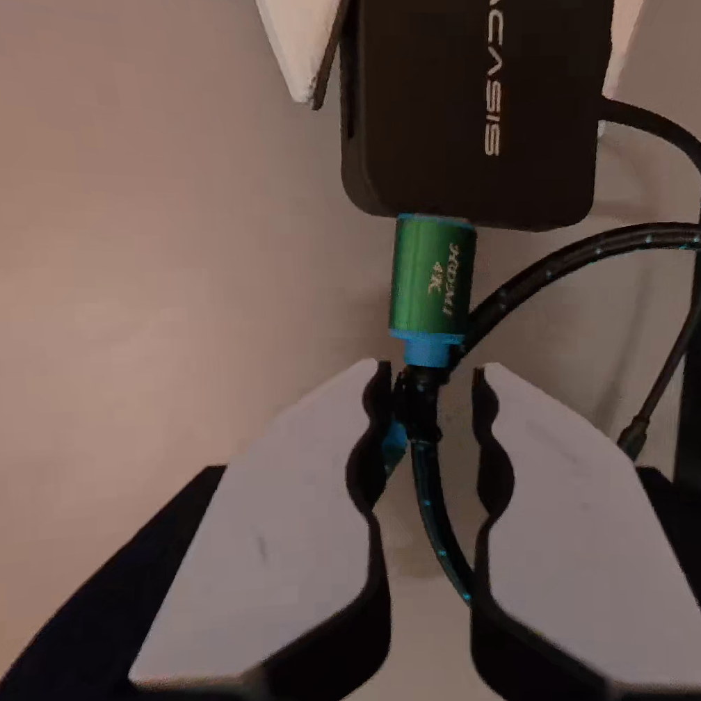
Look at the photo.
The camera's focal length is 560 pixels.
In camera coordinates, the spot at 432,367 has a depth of 130 millimetres.
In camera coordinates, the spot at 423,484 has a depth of 140 millimetres.
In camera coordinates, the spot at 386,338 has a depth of 254 millimetres.
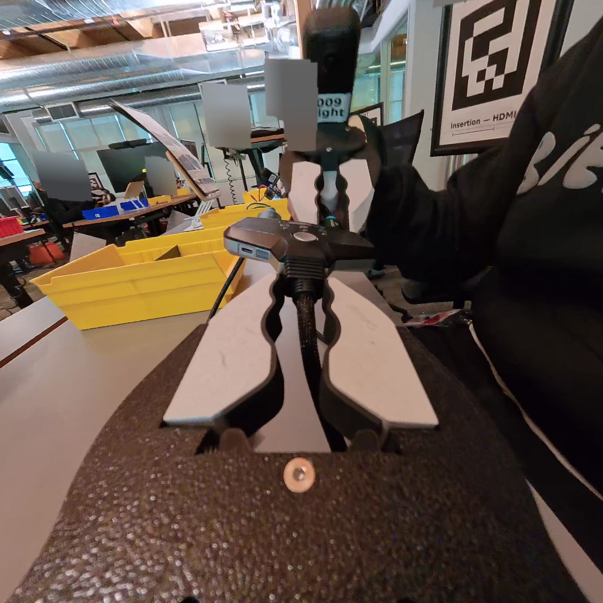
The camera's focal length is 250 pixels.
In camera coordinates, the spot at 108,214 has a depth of 2950 millimetres.
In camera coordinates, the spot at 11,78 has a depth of 4176 millimetres.
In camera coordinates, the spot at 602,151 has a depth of 209 millimetres.
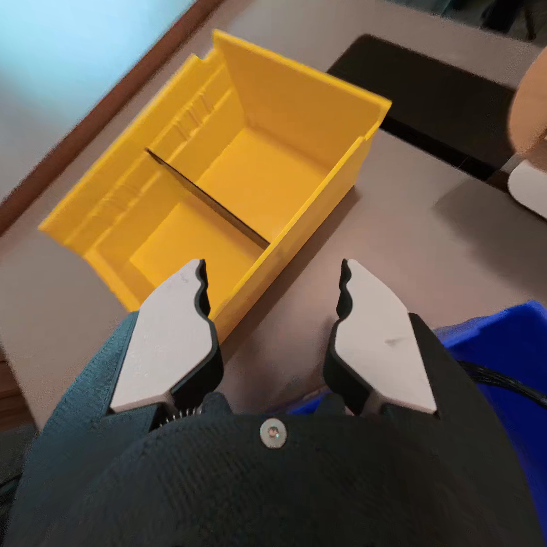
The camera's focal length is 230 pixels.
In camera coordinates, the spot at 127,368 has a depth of 67 millimetres.
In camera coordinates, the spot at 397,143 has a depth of 280 millimetres.
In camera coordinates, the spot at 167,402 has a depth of 61 millimetres.
